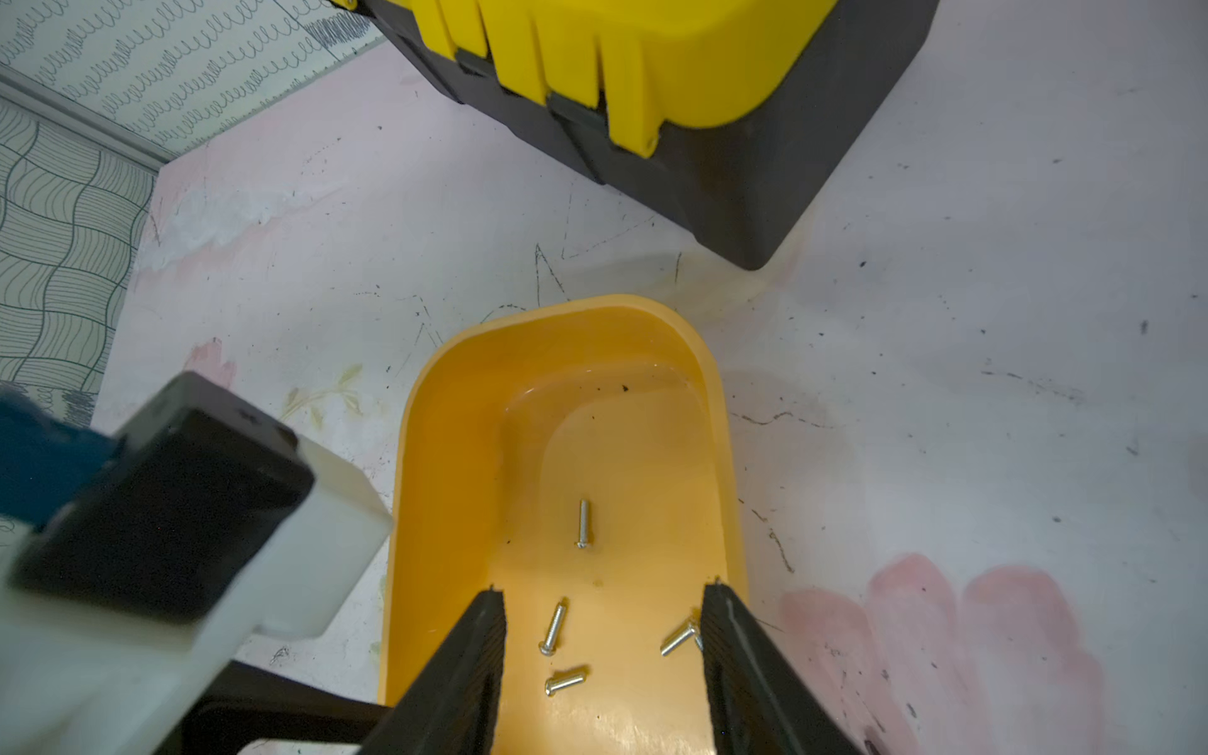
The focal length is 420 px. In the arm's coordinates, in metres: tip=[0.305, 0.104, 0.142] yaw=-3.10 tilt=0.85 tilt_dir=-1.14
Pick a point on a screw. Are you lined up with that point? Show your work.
Screw: pixel (547, 643)
Where the gripper would land if it went straight down: (703, 559)
Gap right in the picture ≈ -0.083 m
Gap up in the picture ≈ -0.041 m
Picture right, in the arm's axes = (cos(yaw), sin(yaw)) = (cos(-3.10), sin(-3.10)) = (-0.999, -0.042)
Picture up, in the arm's axes = (-sin(yaw), cos(yaw)) = (0.042, -0.999)
Move = gap right × picture right + gap up × picture up = -0.083 × (-0.999, -0.042) + (-0.041) × (0.042, -0.999) = (0.081, 0.044) m
Goal = tip + move = (0.305, 0.104) + (0.081, 0.044) = (0.386, 0.148) m
Length of the move = √(0.081² + 0.044²) = 0.092 m
Lined up (within 0.02 m)? 0.092 ≥ 0.02, so no
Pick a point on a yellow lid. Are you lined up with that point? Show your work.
Yellow lid: pixel (686, 61)
Where the gripper would land if it went straight down: (703, 559)
Gap right in the picture ≈ 0.032 m, ignoring height (the point only appears left of the landing spot because of the viewpoint)
Gap up in the picture ≈ 0.108 m
Picture right, in the arm's axes = (cos(yaw), sin(yaw)) = (cos(-3.10), sin(-3.10)) = (-0.999, -0.042)
Picture up, in the arm's axes = (-sin(yaw), cos(yaw)) = (0.042, -0.999)
Move = gap right × picture right + gap up × picture up = 0.032 × (-0.999, -0.042) + 0.108 × (0.042, -0.999) = (-0.027, -0.109) m
Goal = tip + move = (0.305, 0.104) + (-0.027, -0.109) = (0.278, -0.005) m
Length of the move = √((-0.027)² + (-0.109)²) = 0.112 m
Lined up (within 0.02 m)? 0.112 ≥ 0.02, so no
